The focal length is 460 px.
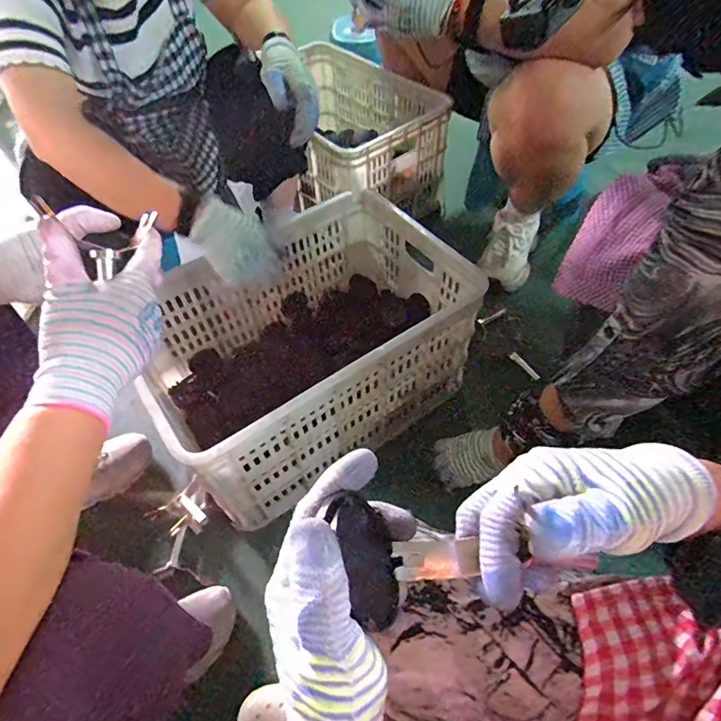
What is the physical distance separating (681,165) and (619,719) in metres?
0.729

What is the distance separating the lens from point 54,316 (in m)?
0.366

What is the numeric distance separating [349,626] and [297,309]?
0.849 meters

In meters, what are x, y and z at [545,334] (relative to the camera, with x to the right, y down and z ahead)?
(0.409, -0.057, 1.015)

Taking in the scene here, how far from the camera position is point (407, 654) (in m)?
0.272

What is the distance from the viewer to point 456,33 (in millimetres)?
799

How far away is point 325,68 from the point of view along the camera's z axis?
142.2 cm

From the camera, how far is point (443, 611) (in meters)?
0.278

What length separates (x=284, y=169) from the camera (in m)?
1.074

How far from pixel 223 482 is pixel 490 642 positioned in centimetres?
44.2

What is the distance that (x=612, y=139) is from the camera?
91.0 cm

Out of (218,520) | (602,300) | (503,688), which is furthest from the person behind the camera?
(218,520)

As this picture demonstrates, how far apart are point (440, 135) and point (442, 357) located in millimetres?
652

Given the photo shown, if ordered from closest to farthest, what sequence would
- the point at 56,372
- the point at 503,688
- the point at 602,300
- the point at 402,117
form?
the point at 503,688 → the point at 56,372 → the point at 602,300 → the point at 402,117

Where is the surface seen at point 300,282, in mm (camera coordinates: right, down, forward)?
(-124, -163, 968)

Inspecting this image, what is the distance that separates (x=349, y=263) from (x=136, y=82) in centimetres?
49.9

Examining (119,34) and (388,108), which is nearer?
(119,34)

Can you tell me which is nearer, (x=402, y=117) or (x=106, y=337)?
(x=106, y=337)

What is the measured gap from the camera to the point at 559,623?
0.303 m

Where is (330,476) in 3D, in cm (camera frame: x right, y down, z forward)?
(-1.6, 6.1, 24.3)

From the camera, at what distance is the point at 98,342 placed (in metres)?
0.370

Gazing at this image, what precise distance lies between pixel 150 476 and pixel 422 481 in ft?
1.640

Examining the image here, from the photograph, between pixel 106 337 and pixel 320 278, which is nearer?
pixel 106 337
